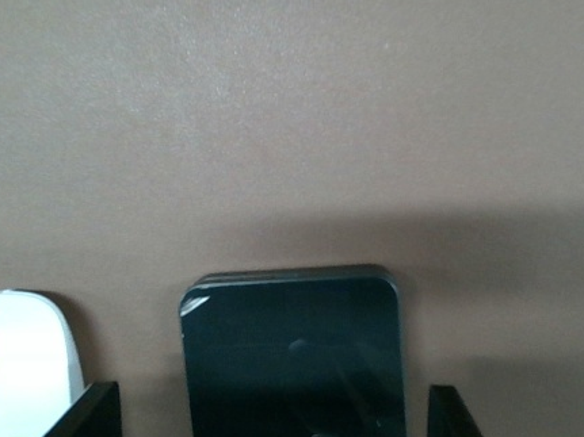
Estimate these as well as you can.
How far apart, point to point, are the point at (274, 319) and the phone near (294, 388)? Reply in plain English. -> They're about 24 mm apart.
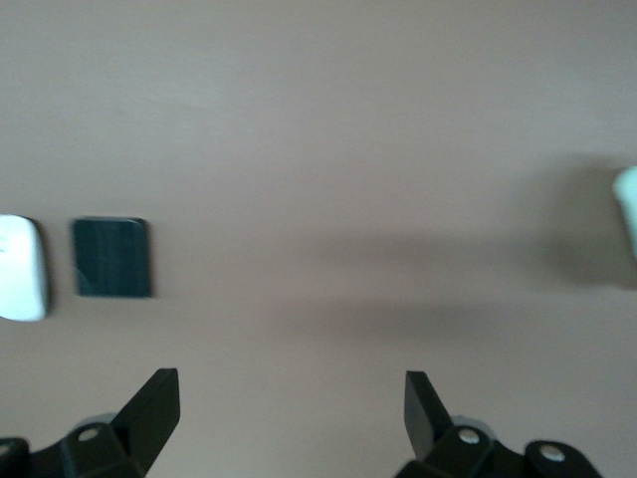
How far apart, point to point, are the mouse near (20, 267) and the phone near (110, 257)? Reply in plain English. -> They're about 92 mm apart.
